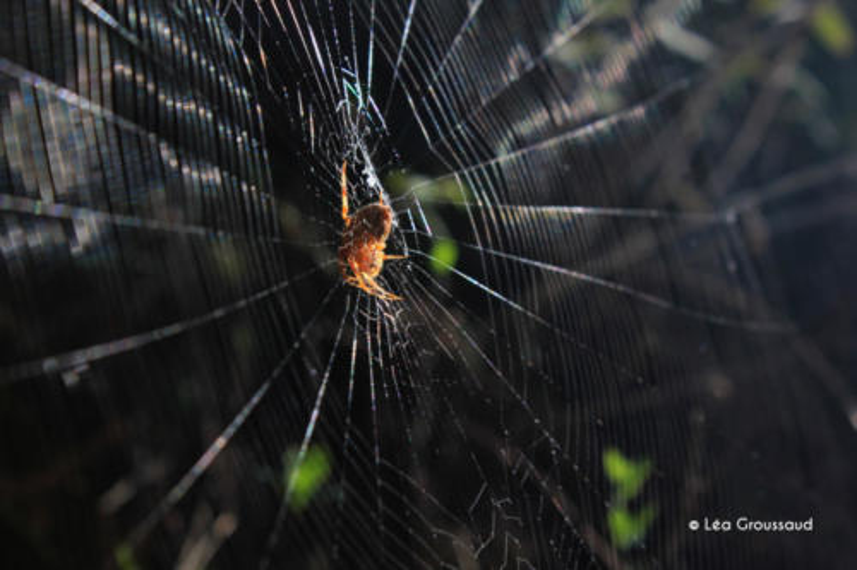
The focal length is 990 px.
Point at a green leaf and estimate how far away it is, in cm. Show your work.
Location: (305, 475)
Edges: (293, 510), (316, 445)
Size in pixels = sqrt((316 - 293)^2 + (510 - 445)^2) = 69 px
Real size: about 1.8 cm
Depth = focal length * real size / size in pixels = 990 * 1.8 / 69 = 25.8 cm
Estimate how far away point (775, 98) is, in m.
0.27
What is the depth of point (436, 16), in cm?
25.5
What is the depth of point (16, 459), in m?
0.17
